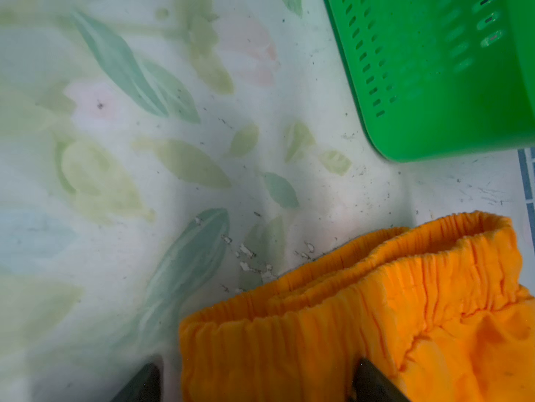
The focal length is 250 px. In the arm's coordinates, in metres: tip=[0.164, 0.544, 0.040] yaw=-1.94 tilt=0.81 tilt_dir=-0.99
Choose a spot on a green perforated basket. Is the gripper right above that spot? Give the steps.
Green perforated basket: pixel (476, 76)
Where the gripper would land: (249, 372)
Gap right in the picture ≈ 0.109 m
Gap up in the picture ≈ 0.130 m
Picture right, in the arm's axes = (cos(yaw), sin(yaw)) = (cos(-1.94), sin(-1.94)) = (-0.361, -0.933)
Picture up, in the arm's axes = (-sin(yaw), cos(yaw)) = (0.933, -0.361)
Move = gap right × picture right + gap up × picture up = 0.109 × (-0.361, -0.933) + 0.130 × (0.933, -0.361) = (0.082, -0.149) m
Target = tip + move = (0.164, 0.544) + (0.082, -0.149) = (0.246, 0.395) m
Length of the move = √(0.082² + (-0.149)²) = 0.170 m
Lined up (within 0.02 m)? 0.170 ≥ 0.02, so no
